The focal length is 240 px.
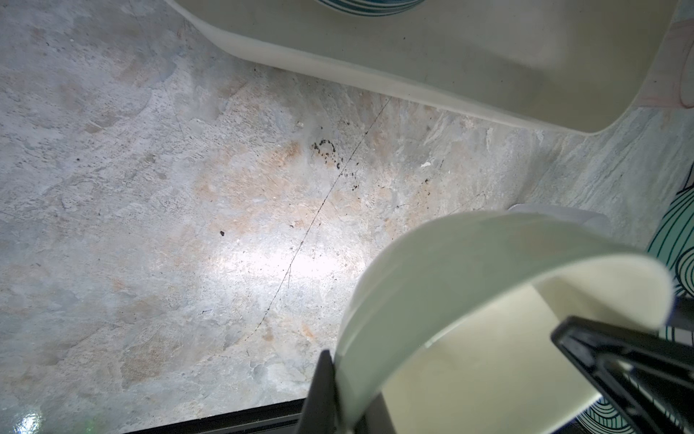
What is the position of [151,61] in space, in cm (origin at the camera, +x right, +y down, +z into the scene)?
(-12.6, -10.1, 16.1)

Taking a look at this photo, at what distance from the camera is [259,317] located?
9.81 inches

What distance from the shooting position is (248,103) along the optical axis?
186 mm

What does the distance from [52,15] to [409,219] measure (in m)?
0.29

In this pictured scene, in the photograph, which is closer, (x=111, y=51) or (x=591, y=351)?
(x=591, y=351)

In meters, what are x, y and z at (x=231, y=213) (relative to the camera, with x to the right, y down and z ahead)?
(-0.094, -0.007, 0.208)

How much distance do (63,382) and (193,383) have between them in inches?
3.96

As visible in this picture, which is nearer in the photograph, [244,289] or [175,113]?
[175,113]

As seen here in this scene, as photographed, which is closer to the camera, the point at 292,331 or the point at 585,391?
the point at 585,391

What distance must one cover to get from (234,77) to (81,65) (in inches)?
3.48

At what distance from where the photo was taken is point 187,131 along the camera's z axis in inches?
7.09

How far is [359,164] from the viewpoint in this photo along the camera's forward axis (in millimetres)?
229

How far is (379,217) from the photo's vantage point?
255mm

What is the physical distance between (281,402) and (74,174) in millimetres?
292

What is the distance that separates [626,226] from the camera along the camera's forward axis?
410mm

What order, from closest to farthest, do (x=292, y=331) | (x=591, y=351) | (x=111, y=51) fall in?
(x=591, y=351) < (x=111, y=51) < (x=292, y=331)

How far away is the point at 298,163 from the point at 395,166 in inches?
3.79

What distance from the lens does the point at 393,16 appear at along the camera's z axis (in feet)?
0.64

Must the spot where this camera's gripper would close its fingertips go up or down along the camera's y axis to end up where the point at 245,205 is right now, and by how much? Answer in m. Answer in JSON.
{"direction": "up", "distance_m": 0.065}

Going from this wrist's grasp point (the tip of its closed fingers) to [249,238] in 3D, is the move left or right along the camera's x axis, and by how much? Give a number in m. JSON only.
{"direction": "left", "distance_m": 0.082}

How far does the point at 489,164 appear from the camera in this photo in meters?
0.28

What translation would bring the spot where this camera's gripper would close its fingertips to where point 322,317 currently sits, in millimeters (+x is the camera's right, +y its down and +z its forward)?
(-21, 48, 179)

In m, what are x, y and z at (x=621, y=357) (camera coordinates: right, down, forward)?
(0.097, 0.043, 0.084)

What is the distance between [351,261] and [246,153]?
142 mm

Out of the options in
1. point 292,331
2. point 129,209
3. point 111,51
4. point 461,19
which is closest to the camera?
point 111,51

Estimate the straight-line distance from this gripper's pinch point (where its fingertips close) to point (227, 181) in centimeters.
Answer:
16.3

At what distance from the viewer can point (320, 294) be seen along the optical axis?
263mm
